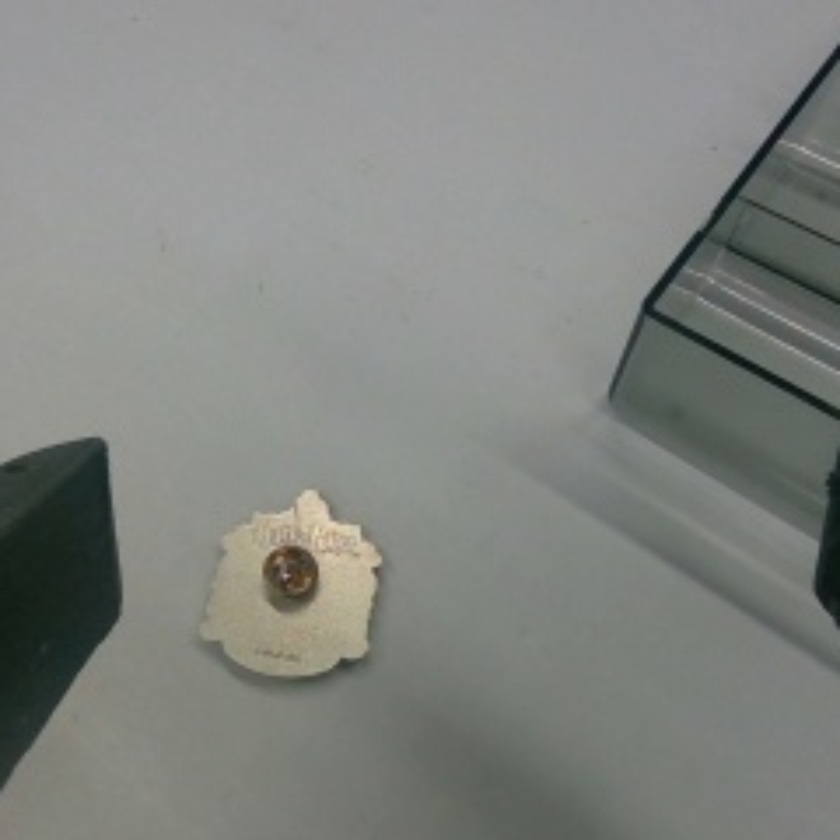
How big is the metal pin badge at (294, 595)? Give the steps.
Real span ≈ 3.8 cm
Endpoints: (276, 673), (318, 499)
Span in the image = sqrt((318 - 276)^2 + (673 - 499)^2) = 179 px
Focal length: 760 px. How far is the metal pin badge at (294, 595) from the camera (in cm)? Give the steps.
Distance = focal length * real span / span in the image = 760 * 3.8 / 179 = 16.1 cm
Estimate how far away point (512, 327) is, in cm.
19.5
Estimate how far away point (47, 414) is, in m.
0.182
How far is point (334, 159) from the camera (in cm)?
22.7
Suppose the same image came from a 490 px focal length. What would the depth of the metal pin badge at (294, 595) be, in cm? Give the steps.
Distance = focal length * real span / span in the image = 490 * 3.8 / 179 = 10.4 cm
